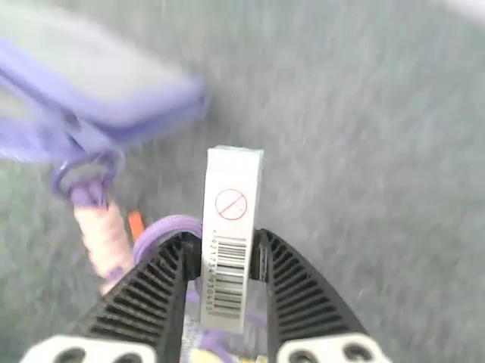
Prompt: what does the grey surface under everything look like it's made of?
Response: carpet or fabric

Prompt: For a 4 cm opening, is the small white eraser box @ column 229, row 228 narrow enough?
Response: Yep

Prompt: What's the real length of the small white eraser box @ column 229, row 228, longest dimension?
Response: 6.5 cm

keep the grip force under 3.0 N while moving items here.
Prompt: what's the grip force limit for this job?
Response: the grip force should stay under 3.0 N.

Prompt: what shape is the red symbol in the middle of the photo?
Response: a circle with a slash

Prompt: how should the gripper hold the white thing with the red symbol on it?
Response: gently, without squashing it

